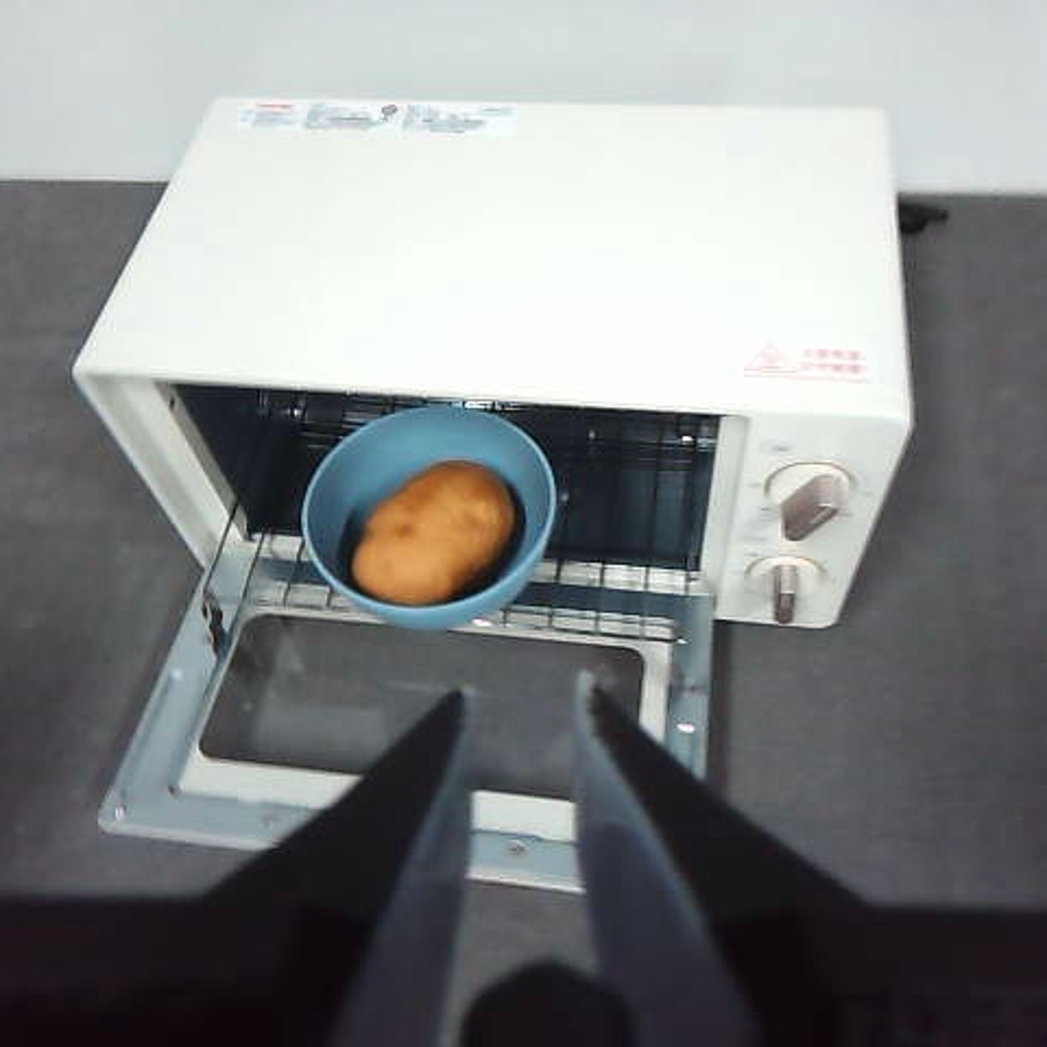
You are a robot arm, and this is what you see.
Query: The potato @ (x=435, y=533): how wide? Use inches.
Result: 2.3 in
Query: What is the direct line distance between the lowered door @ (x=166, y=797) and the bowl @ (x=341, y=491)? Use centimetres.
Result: 17.3 cm
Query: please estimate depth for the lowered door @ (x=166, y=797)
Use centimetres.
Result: 48.6 cm
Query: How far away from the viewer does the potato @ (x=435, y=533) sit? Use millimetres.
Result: 453 mm
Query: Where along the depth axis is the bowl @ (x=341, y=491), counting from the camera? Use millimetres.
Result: 491 mm
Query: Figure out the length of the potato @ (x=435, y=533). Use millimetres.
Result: 85 mm
